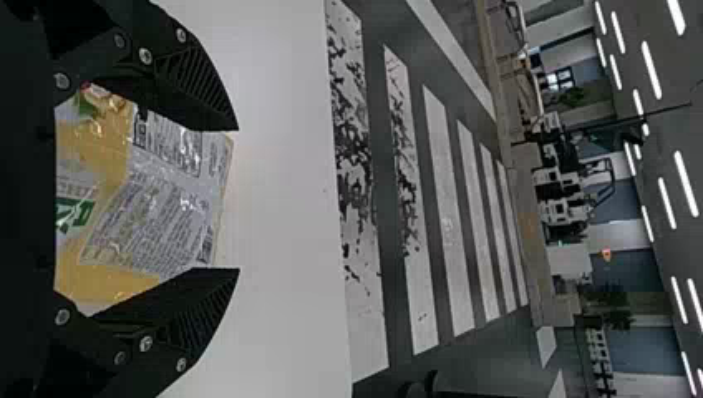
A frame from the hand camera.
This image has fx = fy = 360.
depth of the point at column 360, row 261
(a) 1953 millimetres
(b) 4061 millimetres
(a)
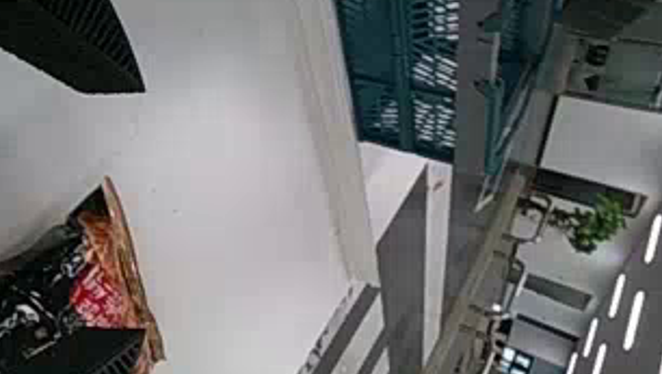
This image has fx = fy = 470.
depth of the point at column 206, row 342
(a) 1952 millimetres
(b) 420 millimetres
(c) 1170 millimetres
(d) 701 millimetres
(b)
